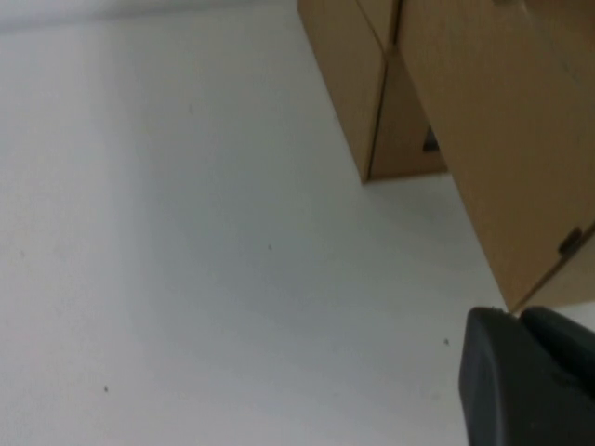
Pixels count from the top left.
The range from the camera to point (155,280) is 42.5 cm.
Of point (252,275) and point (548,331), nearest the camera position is point (548,331).
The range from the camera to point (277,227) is 45.1 cm.
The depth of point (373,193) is 46.2 cm.
